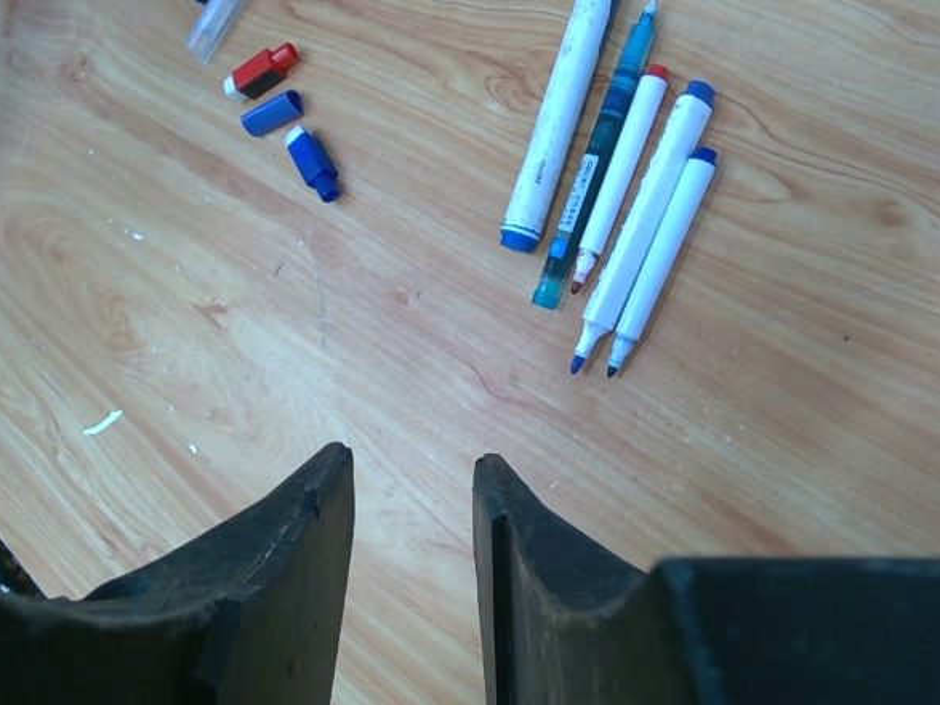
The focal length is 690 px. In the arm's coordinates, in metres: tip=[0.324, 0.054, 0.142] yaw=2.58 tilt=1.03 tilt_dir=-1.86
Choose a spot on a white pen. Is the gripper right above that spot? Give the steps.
White pen: at (697, 175)
Spot straight below the gripper: (563, 455)
Gap right in the picture ~ 0.053 m
Gap up in the picture ~ 0.097 m
Picture right, in the arm's axes = (cos(yaw), sin(yaw)) = (cos(2.58), sin(2.58)) = (-0.846, 0.533)
Picture up, in the arm's axes = (-sin(yaw), cos(yaw)) = (-0.533, -0.846)
Move = gap right * picture right + gap up * picture up = 0.053 * (-0.846, 0.533) + 0.097 * (-0.533, -0.846) = (-0.097, -0.054) m
New position = tip + move = (0.324, 0.054) + (-0.097, -0.054) = (0.227, 0.000) m
Length of the move = sqrt((-0.097)**2 + (-0.054)**2) = 0.111 m
Lined up (within 0.02 m)? 0.111 >= 0.02, so no
